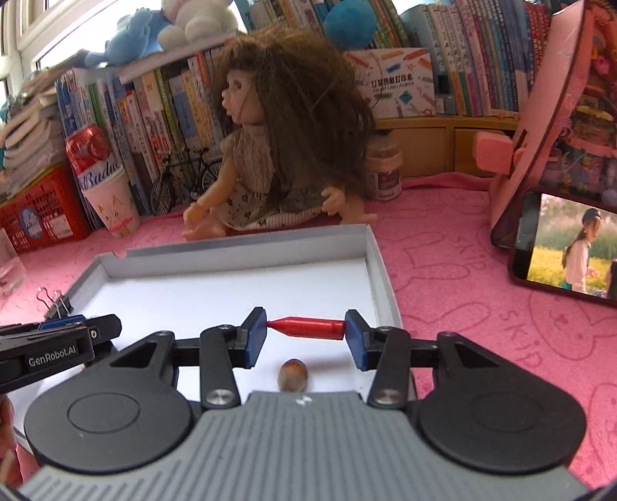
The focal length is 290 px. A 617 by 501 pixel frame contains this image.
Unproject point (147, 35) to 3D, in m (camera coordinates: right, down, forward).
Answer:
(-0.274, -0.366, 0.340)

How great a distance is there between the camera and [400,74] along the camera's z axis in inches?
12.30

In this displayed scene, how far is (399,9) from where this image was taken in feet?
1.021

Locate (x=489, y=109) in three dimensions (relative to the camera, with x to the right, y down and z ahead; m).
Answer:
(0.279, -0.208, 0.334)

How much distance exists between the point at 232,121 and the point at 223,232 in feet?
0.431

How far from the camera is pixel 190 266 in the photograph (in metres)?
0.270

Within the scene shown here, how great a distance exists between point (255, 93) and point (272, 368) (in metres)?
0.242

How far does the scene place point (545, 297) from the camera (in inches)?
6.71

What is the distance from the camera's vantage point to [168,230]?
378 millimetres

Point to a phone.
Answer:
(571,247)

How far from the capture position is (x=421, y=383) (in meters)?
0.146

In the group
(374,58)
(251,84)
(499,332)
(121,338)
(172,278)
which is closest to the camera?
(499,332)

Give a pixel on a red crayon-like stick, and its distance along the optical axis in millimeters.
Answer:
(309, 328), 134 millimeters

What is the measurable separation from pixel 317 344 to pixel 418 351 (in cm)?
10.8

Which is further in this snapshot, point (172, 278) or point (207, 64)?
point (207, 64)

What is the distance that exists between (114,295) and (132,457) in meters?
0.284

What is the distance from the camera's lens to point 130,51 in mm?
335

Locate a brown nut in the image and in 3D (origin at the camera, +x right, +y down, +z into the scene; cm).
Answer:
[293,374], at (-0.7, 7.4, 15.3)

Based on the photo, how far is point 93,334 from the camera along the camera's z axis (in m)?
0.144

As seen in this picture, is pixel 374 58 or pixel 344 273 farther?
pixel 374 58
